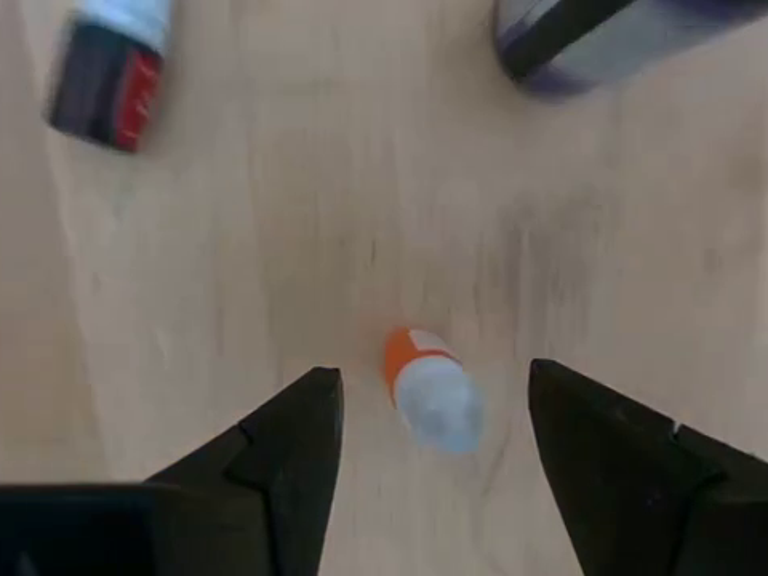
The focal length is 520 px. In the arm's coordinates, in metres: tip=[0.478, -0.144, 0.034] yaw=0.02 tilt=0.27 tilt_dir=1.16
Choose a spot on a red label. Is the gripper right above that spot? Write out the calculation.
Red label: at (146, 64)
Going straight down, the gripper lands at: (439, 378)
Offset right in the image: about -0.061 m
Offset up in the image: about 0.065 m
Image right, in the arm's axes = (cos(yaw), sin(yaw)) = (cos(0.02), sin(0.02)) = (1.000, 0.020)
Image up, in the arm's axes = (-sin(yaw), cos(yaw)) = (-0.020, 1.000)
Move = offset right * image right + offset up * image up = -0.061 * (1.000, 0.020) + 0.065 * (-0.020, 1.000) = (-0.062, 0.064) m
New position = tip + move = (0.478, -0.144) + (-0.062, 0.064) = (0.416, -0.080) m
Distance to move = sqrt((-0.062)^2 + 0.064^2) = 0.089 m
Lined up (within 0.02 m)? 0.089 >= 0.02, so no
